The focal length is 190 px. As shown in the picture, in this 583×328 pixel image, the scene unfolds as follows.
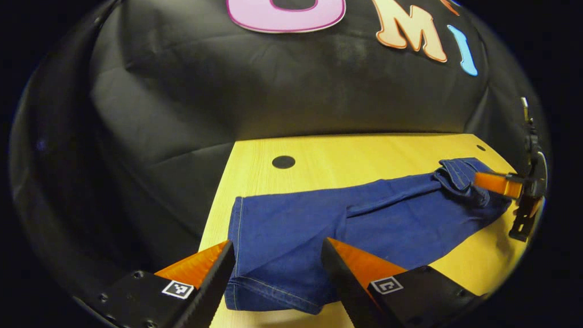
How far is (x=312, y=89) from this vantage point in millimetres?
445

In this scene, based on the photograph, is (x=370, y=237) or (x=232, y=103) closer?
(x=370, y=237)

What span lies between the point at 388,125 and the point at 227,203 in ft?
1.851

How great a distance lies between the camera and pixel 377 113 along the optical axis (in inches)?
20.47

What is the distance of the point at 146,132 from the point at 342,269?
608 millimetres

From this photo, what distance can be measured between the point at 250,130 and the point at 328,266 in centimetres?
47.1

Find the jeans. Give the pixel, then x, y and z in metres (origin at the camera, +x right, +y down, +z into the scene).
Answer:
(346, 227), at (0.084, 0.108, 0.252)

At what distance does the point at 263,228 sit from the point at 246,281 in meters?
0.101

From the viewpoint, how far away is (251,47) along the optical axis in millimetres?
346

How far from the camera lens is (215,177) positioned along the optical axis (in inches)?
24.09

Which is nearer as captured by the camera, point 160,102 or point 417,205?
point 417,205

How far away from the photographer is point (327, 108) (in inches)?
19.44

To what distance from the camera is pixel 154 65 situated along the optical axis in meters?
0.305

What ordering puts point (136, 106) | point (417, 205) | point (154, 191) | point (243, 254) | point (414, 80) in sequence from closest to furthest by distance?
point (243, 254)
point (417, 205)
point (136, 106)
point (414, 80)
point (154, 191)

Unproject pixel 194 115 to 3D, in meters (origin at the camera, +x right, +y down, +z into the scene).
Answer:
(-0.270, -0.159, 0.448)

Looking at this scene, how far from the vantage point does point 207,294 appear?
0.220ft

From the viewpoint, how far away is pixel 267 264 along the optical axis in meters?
0.205

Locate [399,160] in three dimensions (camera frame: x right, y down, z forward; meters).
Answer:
(0.302, -0.011, 0.446)
